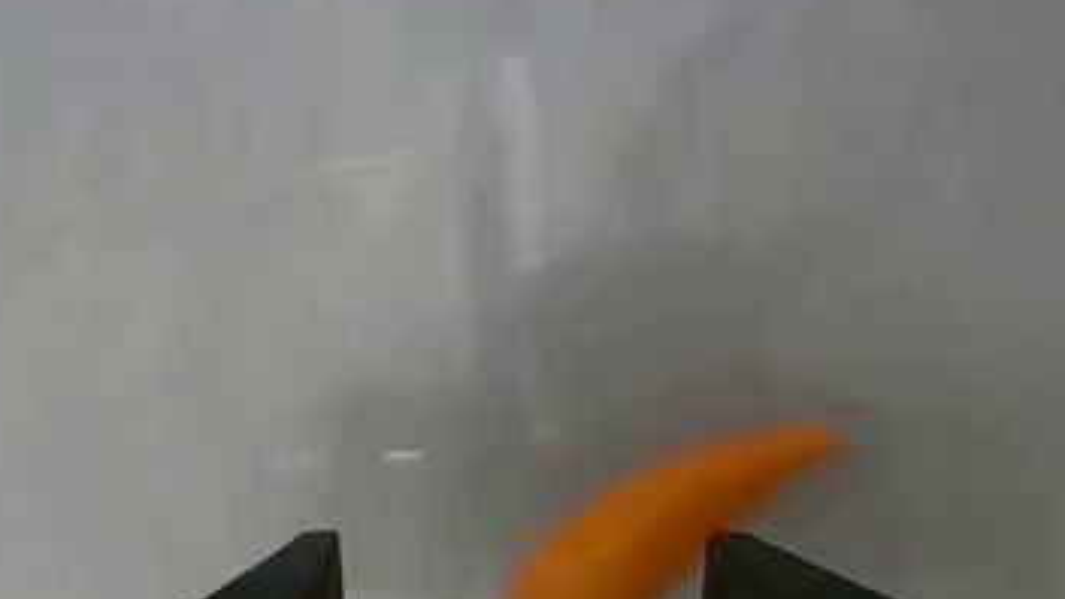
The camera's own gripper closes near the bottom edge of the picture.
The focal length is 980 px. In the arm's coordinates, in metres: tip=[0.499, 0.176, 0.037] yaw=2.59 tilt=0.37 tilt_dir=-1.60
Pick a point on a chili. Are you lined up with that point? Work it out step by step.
Chili: at (648, 546)
Spot straight below the gripper: (552, 560)
Offset right in the image ≈ 0.013 m
Offset up in the image ≈ 0.002 m
Image right, in the arm's axes = (cos(yaw), sin(yaw)) = (cos(2.59), sin(2.59)) = (-0.852, 0.524)
Image up, in the arm's axes = (-sin(yaw), cos(yaw)) = (-0.524, -0.852)
Move = offset right * image right + offset up * image up = 0.013 * (-0.852, 0.524) + 0.002 * (-0.524, -0.852) = (-0.012, 0.005) m
Target = tip + move = (0.499, 0.176) + (-0.012, 0.005) = (0.487, 0.181) m
Distance to move = sqrt((-0.012)^2 + 0.005^2) = 0.013 m
Lined up (within 0.02 m)? 0.013 < 0.02, so yes
